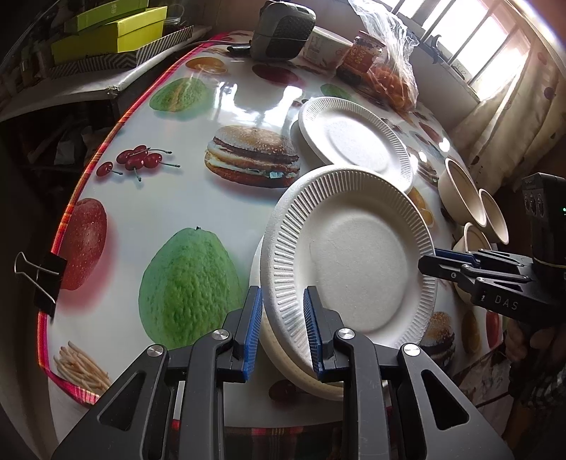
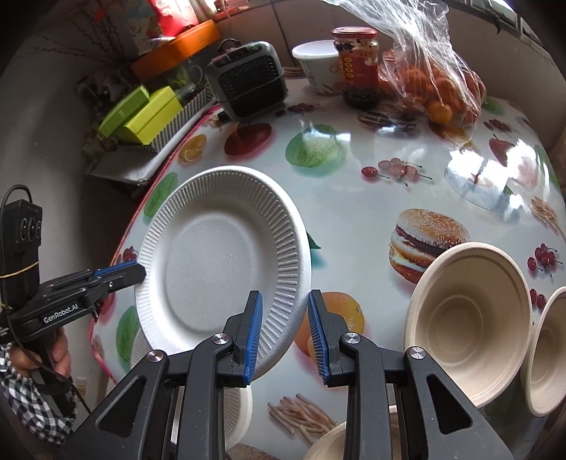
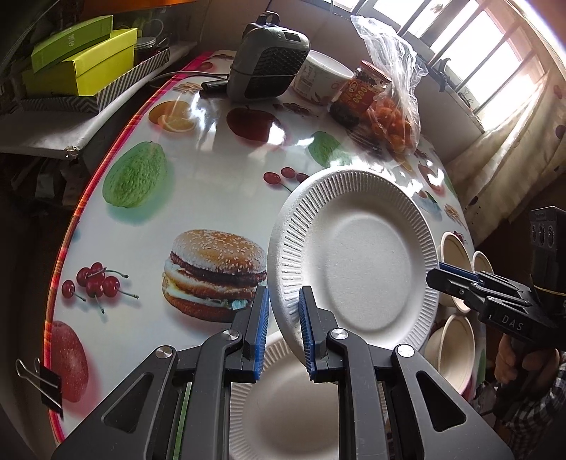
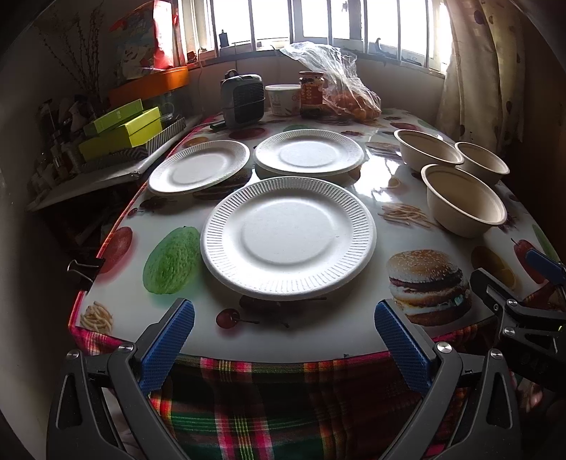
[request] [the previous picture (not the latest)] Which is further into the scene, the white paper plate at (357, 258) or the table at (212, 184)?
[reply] table
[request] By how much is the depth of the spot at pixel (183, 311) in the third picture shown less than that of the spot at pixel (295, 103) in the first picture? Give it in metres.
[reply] 0.105
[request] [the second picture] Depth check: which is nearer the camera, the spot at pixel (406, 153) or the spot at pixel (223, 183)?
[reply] spot at pixel (223, 183)
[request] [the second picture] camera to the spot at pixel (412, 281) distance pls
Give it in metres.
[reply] 0.173
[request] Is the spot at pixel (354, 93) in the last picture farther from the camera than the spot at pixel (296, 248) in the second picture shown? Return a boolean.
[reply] true
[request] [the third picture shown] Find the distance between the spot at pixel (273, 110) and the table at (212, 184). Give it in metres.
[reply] 0.189
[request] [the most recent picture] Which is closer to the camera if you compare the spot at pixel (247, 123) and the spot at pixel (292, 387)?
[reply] spot at pixel (292, 387)
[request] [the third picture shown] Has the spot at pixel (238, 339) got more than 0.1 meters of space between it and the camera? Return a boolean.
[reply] false
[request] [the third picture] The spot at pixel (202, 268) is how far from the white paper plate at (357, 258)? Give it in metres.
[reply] 0.131
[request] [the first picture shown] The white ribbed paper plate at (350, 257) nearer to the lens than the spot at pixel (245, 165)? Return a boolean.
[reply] true
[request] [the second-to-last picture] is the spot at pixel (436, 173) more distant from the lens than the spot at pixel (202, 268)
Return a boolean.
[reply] true
